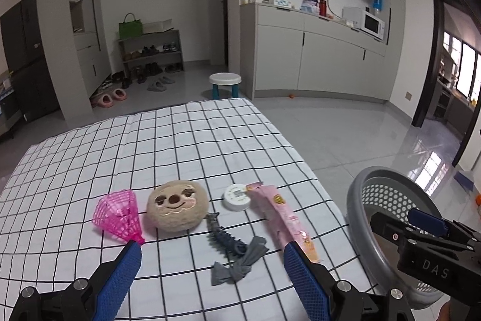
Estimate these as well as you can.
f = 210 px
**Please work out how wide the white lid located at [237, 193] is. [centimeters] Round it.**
3 centimeters

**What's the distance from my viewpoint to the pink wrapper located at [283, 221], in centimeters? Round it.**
22 centimeters

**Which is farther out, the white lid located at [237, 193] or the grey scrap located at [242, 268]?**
the white lid

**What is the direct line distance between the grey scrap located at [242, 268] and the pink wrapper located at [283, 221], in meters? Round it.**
0.07 meters

